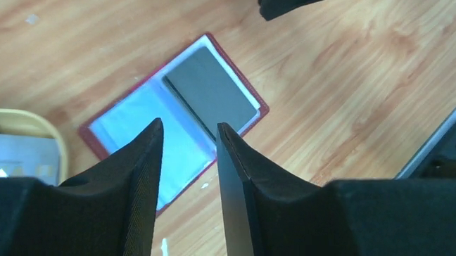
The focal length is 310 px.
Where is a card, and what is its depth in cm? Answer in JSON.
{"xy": [211, 91], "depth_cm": 29.4}
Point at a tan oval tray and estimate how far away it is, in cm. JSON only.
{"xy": [22, 120], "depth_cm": 23.5}
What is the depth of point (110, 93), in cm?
27.8
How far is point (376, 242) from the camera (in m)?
0.031
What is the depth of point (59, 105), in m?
0.264
